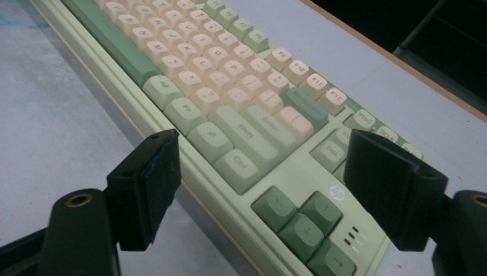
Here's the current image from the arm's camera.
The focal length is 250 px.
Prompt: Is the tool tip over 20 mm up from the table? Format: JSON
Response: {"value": true}

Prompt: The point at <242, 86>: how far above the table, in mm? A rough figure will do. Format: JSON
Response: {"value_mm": 29}

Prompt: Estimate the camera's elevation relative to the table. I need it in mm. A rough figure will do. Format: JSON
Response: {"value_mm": 136}

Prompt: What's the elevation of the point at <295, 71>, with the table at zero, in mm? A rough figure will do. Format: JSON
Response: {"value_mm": 37}

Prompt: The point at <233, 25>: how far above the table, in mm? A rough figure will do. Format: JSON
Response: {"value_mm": 36}

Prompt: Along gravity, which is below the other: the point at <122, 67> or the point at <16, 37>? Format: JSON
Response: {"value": "point at <16, 37>"}

